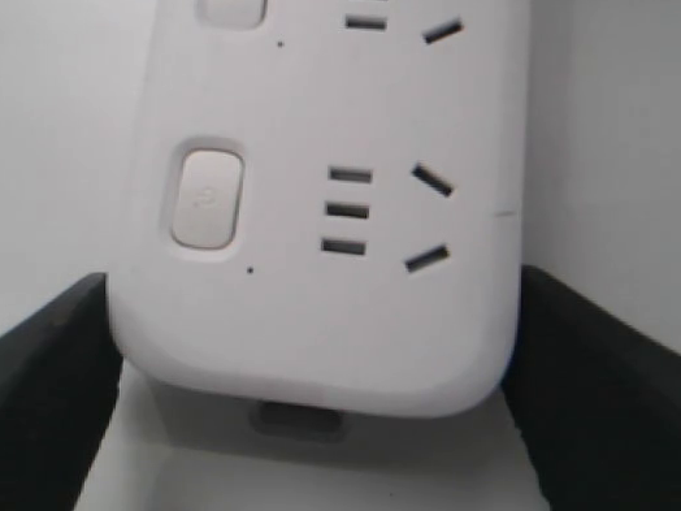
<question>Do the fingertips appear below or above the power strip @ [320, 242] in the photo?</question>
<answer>below</answer>
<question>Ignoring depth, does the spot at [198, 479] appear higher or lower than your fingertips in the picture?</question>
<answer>lower</answer>
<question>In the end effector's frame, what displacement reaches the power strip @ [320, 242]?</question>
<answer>0.1 centimeters right / 2.2 centimeters up / 0.3 centimeters back</answer>
